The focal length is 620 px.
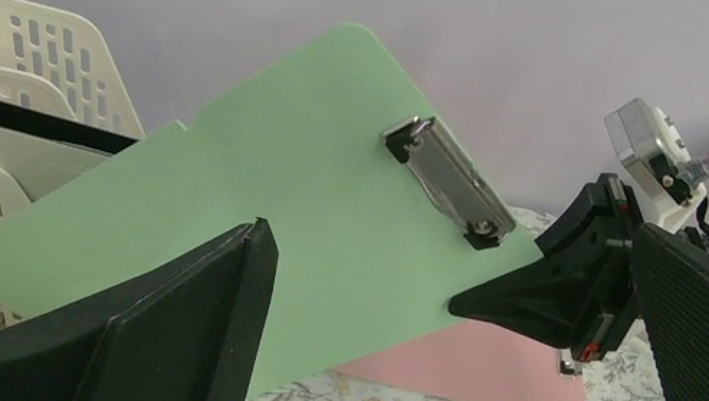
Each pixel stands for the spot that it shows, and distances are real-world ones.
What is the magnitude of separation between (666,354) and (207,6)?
2.063 ft

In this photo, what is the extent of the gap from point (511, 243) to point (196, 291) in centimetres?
27.1

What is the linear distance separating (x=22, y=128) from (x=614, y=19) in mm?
578

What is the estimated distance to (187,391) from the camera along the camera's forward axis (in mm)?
110

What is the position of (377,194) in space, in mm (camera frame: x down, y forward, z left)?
(-3, 341, -14)

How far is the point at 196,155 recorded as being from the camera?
342mm

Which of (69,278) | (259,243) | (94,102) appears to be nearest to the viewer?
(259,243)

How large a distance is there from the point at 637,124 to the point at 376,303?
0.645ft

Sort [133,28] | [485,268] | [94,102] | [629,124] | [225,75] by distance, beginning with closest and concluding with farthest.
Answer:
[629,124] → [485,268] → [94,102] → [133,28] → [225,75]

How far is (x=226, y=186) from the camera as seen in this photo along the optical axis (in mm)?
353

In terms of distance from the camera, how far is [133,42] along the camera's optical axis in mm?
700

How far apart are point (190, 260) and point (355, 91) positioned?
0.619ft

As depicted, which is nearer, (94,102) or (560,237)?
(560,237)

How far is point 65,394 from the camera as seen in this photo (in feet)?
0.258

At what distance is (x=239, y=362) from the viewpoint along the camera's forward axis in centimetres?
13.3

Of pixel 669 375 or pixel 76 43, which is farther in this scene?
pixel 76 43

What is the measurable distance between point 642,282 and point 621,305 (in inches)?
9.06

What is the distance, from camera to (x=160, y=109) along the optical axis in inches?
30.41

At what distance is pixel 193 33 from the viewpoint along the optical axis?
689mm

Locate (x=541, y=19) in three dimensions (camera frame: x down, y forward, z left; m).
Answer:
(-0.204, 0.662, -0.210)

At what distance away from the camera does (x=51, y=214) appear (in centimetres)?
39.6

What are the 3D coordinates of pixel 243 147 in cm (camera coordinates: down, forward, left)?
(-2.8, 33.2, 5.6)

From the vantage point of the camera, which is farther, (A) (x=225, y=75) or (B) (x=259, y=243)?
(A) (x=225, y=75)
